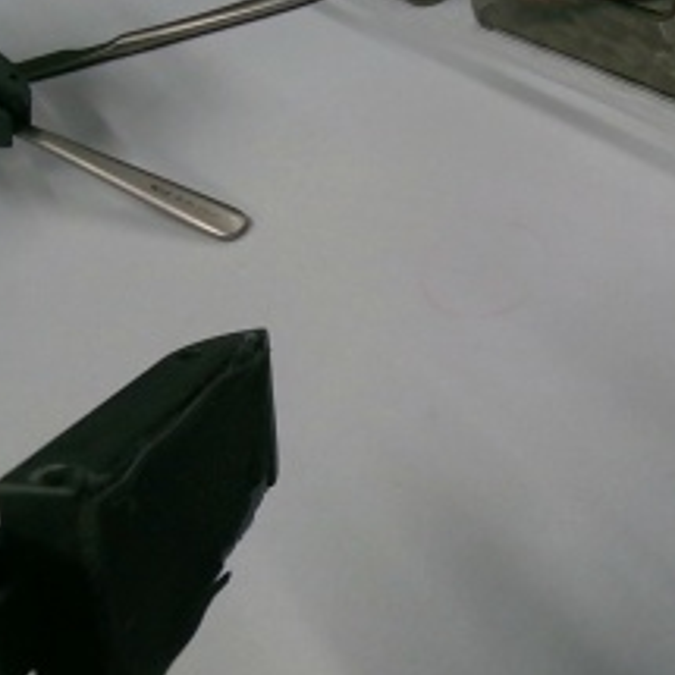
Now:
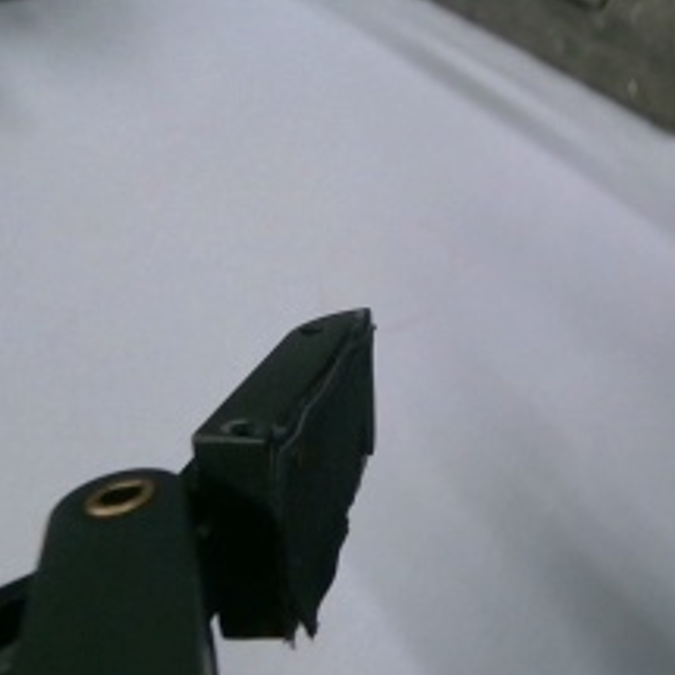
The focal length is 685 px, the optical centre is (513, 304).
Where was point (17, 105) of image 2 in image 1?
[123, 145]
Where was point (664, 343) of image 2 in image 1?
out of view
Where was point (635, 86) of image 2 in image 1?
out of view
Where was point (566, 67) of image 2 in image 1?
[637, 78]
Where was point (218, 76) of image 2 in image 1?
[306, 109]
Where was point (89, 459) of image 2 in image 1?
hidden
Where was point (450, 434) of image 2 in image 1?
[558, 408]
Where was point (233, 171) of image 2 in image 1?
[327, 187]
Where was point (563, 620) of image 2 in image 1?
out of view
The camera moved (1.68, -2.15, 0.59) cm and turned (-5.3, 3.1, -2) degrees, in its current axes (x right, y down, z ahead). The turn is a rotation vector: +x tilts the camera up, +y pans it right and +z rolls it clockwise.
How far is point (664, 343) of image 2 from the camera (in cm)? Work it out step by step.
Same point in image 1: out of view, so can't triangulate
Depth by eye ~ 17.5 cm
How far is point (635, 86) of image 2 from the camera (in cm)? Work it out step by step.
Same point in image 1: out of view, so can't triangulate
Depth by eye ~ 21.6 cm
